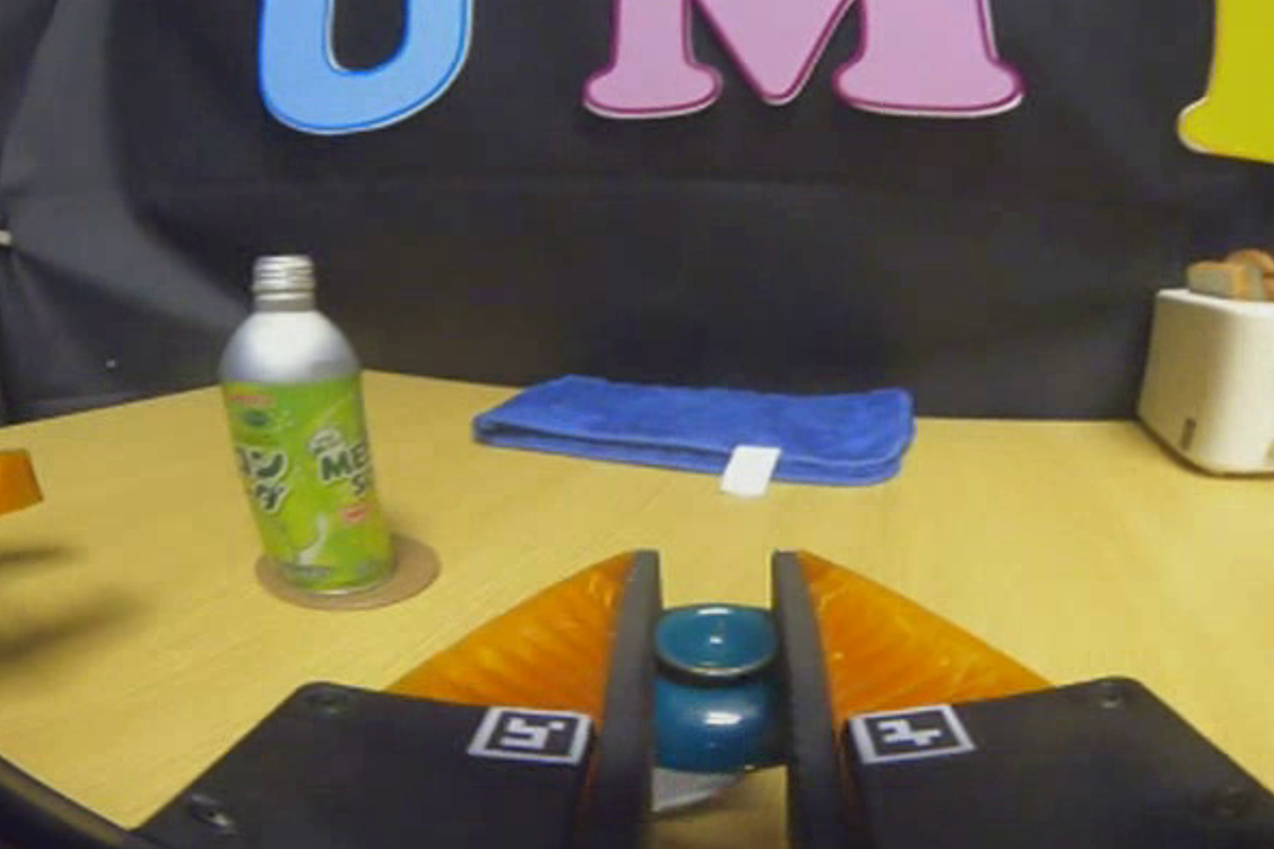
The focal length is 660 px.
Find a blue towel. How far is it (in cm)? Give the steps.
Pixel: (696, 424)
Edge pixels: (476, 420), (907, 438)
Span in the image = sqrt((907 - 476)^2 + (438 - 420)^2) = 431 px
Real span ≈ 34.1 cm
Distance = focal length * real span / span in the image = 660 * 34.1 / 431 = 52.2 cm
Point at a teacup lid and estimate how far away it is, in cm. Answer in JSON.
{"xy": [715, 688], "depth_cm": 9.9}
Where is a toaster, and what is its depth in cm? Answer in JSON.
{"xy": [1247, 374], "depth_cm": 34.9}
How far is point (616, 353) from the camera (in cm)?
61.9
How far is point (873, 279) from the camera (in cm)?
54.6
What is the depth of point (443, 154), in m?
0.56
